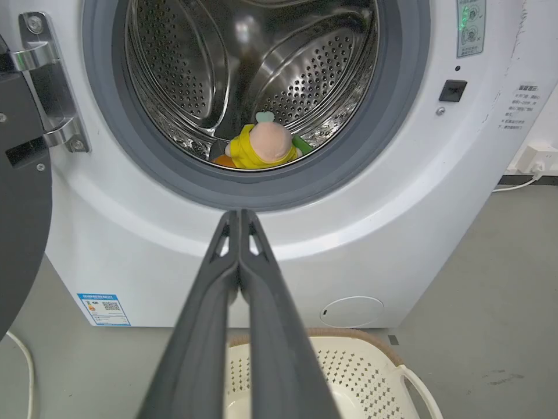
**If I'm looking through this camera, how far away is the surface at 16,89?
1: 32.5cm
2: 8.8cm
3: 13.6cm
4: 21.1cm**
4

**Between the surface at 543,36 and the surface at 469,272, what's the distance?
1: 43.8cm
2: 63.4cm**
2

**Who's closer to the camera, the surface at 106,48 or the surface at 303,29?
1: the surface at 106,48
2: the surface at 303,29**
1

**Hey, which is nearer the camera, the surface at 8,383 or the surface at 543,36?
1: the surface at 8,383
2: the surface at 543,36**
2

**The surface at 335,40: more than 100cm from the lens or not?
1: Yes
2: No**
2

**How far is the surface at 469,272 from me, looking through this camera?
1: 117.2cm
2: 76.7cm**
2

